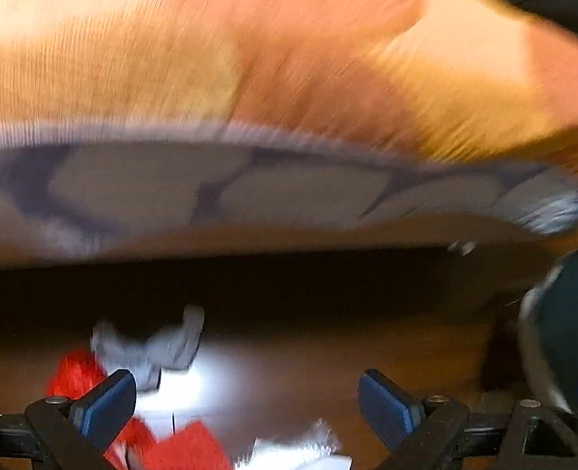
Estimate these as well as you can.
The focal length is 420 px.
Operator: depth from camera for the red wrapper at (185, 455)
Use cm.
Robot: Roughly 42.5 centimeters
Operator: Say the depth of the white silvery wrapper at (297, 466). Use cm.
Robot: Roughly 45.2 centimeters
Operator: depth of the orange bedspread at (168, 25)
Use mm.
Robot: Roughly 177 millimeters
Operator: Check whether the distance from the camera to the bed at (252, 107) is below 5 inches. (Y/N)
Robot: N
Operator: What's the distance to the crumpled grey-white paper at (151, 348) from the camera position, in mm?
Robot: Roughly 444 millimeters
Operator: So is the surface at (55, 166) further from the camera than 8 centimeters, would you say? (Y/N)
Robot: Y
